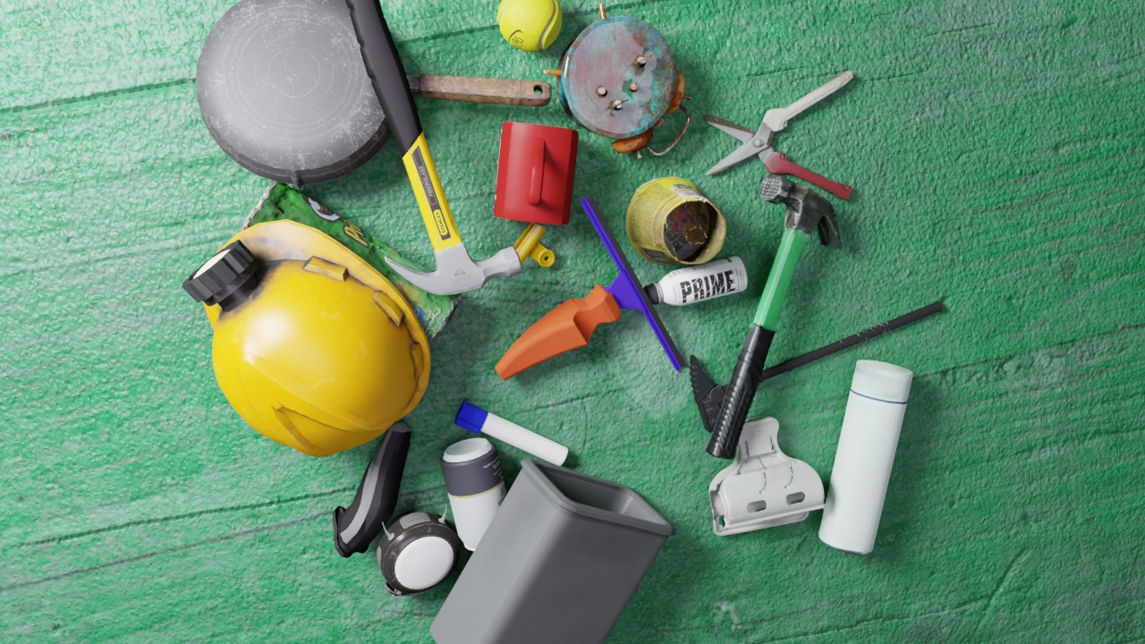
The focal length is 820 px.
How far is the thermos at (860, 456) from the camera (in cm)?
99.3
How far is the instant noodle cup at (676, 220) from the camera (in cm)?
88.0
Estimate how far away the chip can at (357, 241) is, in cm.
85.2
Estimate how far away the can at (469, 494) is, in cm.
92.6
